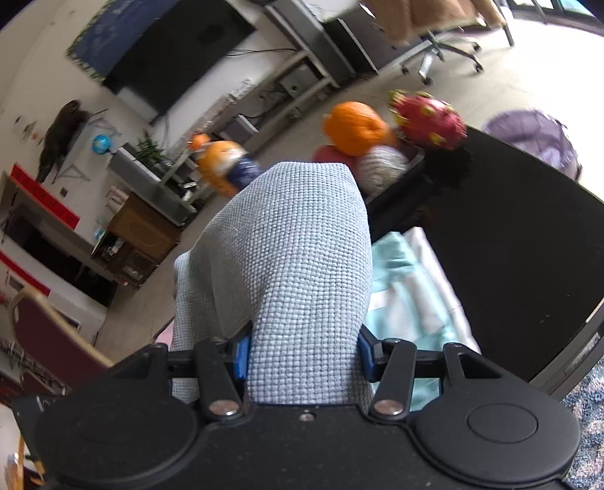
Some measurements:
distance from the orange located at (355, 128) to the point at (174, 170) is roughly 2094 millimeters
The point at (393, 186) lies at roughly 451 millimeters from the camera.
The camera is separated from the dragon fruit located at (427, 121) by 414 millimeters.
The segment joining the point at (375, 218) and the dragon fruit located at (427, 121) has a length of 201 millimeters.
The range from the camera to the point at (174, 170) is 2058 millimeters.
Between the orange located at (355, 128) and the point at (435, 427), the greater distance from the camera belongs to the orange located at (355, 128).
